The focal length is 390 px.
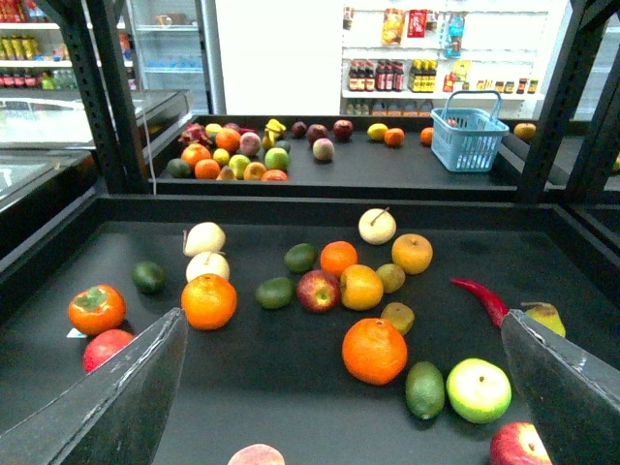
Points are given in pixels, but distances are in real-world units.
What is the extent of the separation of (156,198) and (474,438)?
33.92 inches

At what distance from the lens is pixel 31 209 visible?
2.912ft

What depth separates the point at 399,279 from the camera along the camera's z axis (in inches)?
30.22

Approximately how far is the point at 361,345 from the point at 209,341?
26.6 cm

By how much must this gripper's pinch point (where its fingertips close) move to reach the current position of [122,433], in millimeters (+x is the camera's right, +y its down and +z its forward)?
(-43, 14, -29)

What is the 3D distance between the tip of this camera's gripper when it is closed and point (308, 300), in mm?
600

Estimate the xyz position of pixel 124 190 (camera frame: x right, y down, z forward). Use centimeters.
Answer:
(-49.0, -12.5, 101.9)

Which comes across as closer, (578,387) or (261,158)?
(578,387)

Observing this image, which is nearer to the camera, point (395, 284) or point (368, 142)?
point (395, 284)

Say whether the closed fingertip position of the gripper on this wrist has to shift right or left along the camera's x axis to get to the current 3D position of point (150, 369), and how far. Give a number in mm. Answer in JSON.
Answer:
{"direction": "left", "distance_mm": 41}

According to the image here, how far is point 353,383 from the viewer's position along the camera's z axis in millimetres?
586

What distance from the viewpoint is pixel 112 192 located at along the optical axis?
1010 millimetres

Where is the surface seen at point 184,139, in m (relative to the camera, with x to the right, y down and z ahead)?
(-0.484, -0.379, 1.495)

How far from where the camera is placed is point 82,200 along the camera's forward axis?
1.00 m

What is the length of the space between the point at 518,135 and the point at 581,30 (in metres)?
0.85

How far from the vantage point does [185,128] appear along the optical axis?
1.55 meters

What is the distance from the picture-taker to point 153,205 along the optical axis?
0.99 meters

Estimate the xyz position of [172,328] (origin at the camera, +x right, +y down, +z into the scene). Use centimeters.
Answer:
(-3.2, 2.1, 8.9)

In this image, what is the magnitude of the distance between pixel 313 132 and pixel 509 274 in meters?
1.01

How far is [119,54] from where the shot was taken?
34.86 inches

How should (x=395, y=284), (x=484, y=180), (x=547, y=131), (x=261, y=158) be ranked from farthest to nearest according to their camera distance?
(x=261, y=158) > (x=484, y=180) > (x=547, y=131) > (x=395, y=284)

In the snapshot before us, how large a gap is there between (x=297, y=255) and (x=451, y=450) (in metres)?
0.45

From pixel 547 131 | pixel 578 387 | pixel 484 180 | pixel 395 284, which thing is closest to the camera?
pixel 578 387

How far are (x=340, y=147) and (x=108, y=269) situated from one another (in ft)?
3.27

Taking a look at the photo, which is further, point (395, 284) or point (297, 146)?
point (297, 146)

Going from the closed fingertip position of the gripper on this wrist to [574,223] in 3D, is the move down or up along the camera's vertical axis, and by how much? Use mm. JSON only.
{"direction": "up", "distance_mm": 55}

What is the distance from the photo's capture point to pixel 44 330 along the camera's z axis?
684 millimetres
